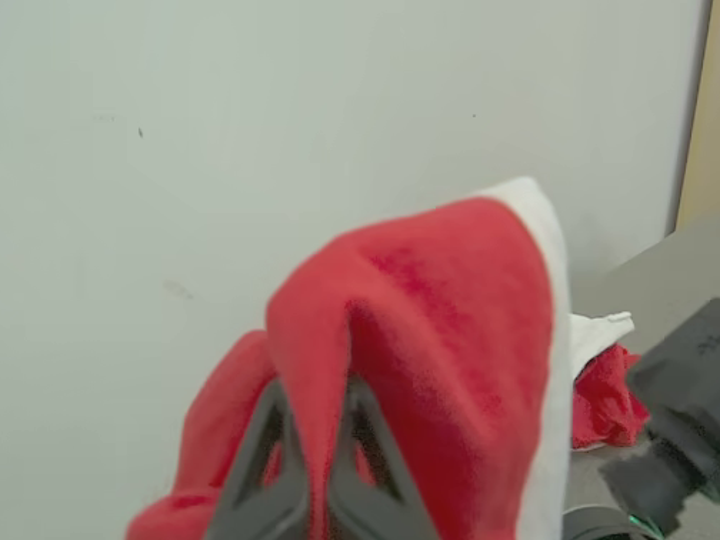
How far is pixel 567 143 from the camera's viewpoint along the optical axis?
126.4 centimetres

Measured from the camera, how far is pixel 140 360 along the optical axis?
27.23 inches

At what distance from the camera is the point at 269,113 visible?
0.77m

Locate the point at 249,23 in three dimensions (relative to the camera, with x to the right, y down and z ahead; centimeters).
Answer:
(-11.3, -25.0, 72.6)

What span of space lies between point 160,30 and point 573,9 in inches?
30.78

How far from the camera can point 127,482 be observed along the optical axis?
2.309 feet

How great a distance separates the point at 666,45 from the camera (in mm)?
1491

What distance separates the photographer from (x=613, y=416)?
54.8 cm

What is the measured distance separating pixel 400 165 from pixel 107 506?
0.56m

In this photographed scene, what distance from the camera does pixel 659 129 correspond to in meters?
1.55

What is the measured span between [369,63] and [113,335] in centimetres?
44.5

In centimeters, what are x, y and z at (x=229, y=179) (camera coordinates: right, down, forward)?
(-13.8, -9.5, 73.9)

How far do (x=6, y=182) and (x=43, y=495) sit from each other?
0.984 ft

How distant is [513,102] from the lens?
43.94 inches

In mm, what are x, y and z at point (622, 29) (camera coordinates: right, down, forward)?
(469, -429, 1328)

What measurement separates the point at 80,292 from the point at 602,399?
46.6 centimetres

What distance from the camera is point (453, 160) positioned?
102.9 centimetres
